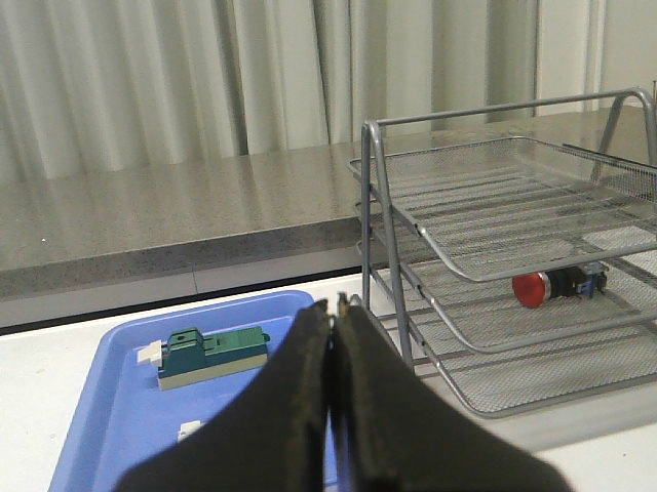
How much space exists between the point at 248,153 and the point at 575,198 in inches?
33.76

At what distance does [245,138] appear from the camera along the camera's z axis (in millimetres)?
1261

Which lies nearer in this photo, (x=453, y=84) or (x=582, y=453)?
(x=582, y=453)

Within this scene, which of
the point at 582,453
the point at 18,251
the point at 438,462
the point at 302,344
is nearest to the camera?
the point at 438,462

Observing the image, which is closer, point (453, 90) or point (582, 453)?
point (582, 453)

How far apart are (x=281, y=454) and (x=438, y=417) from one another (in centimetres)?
2.3

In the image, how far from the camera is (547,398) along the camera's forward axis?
1.362ft

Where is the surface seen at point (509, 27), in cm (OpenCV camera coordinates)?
(46.0, -50.1, 129.4)

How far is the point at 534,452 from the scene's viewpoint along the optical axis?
42.2cm

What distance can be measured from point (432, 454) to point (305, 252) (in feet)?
2.25

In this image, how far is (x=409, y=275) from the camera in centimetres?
45.9

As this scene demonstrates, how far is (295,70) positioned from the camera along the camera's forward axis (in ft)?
3.98

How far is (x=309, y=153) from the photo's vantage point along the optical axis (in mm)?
1216

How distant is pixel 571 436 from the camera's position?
43.2 cm

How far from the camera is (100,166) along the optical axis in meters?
1.21

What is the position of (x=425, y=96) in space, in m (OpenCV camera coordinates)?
(0.249, -0.326, 1.302)

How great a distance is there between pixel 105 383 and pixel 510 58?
121.4cm

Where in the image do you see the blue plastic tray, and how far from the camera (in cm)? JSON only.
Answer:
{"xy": [98, 411], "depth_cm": 49.4}
